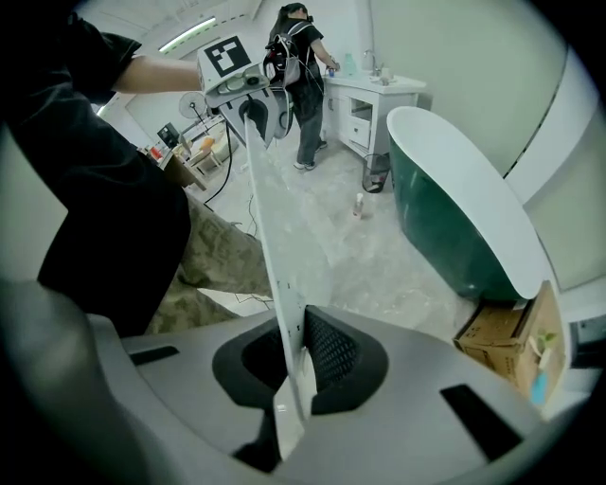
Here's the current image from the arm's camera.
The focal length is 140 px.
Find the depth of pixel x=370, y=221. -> Around 1.042 m
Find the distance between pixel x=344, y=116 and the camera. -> Around 1.004 m
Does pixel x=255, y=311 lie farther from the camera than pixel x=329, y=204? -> No
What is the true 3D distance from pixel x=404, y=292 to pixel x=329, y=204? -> Around 0.872 m
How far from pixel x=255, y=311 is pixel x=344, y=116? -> Around 1.768 m
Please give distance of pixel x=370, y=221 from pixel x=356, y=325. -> Around 1.093 m
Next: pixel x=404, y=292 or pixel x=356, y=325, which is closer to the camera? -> Pixel x=356, y=325
